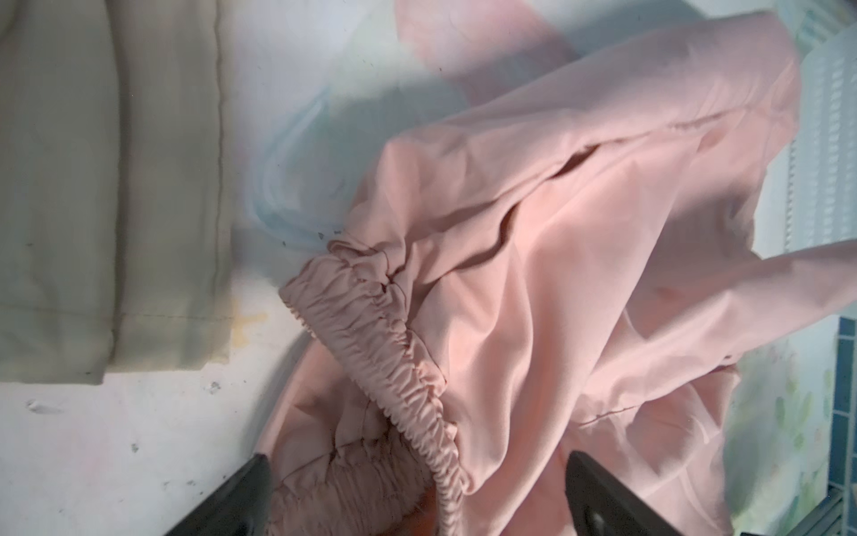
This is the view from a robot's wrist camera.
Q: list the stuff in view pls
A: A pink garment, a grey-beige cloth item, a marked white surface, part of a pale perforated plastic item and two dark gripper tips.
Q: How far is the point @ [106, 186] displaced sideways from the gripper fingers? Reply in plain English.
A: The sideways correction needed to align the end effector with the point @ [106, 186] is 120 mm to the left.
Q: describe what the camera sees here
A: A crumpled pink garment with a gathered elastic band lies on a worn, painted white surface beside a flat piece of grey-beige cloth, with dark gripper tips at the bottom edge.
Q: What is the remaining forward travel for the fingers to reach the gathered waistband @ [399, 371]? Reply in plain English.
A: The gripper's remaining advance to be level with the gathered waistband @ [399, 371] is 32 mm.
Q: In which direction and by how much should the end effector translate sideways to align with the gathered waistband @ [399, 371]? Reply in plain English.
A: To line the gripper up with the gathered waistband @ [399, 371], it needs to move 6 mm to the left.
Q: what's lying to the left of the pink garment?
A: A grey-beige piece of cloth with stitched hems is to its left.
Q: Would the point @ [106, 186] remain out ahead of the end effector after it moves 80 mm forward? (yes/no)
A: no
